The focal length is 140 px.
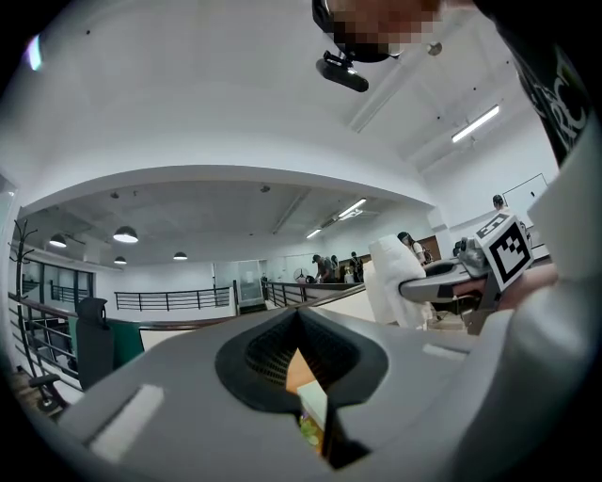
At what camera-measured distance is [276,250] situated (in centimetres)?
643.6

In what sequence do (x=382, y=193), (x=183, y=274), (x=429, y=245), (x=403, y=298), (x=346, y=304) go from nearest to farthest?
(x=403, y=298), (x=346, y=304), (x=382, y=193), (x=429, y=245), (x=183, y=274)

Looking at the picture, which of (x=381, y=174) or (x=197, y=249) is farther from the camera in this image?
(x=197, y=249)

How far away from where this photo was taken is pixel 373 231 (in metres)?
5.05

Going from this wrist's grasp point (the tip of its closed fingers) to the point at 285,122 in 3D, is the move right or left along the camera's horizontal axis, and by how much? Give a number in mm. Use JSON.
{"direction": "left", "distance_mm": 197}

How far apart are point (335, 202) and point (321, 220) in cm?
138.4

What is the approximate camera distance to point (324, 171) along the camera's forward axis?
148.1 centimetres

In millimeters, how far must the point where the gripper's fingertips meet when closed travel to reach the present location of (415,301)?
168

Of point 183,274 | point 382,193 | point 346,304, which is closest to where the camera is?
point 346,304

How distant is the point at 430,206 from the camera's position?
298.0cm

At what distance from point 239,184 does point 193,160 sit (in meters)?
2.60

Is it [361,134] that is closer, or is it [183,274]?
[361,134]

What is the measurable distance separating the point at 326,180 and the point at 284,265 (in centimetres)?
523.6

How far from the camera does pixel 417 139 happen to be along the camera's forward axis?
2.54 meters

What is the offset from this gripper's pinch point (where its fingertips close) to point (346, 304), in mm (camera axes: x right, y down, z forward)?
(373, 476, 971)

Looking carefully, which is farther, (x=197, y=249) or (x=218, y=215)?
(x=197, y=249)

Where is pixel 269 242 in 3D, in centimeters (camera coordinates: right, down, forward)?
(-142.2, 9.5, 644.4)

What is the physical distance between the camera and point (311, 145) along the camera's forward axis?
154.5 centimetres

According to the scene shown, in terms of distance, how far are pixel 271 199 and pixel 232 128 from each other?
10.081 ft

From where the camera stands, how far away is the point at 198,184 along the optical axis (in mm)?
2959

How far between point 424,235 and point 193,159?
18.005 ft

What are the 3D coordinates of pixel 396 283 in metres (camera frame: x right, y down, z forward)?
(0.148, 0.067, 0.190)

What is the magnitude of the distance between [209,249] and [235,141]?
547.2 centimetres

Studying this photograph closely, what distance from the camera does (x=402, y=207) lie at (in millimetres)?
4221

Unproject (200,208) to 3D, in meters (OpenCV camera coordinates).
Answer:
(-3.099, -0.993, 3.849)

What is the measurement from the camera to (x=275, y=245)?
648.8cm

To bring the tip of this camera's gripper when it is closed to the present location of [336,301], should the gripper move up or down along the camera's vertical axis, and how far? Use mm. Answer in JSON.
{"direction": "down", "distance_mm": 434}
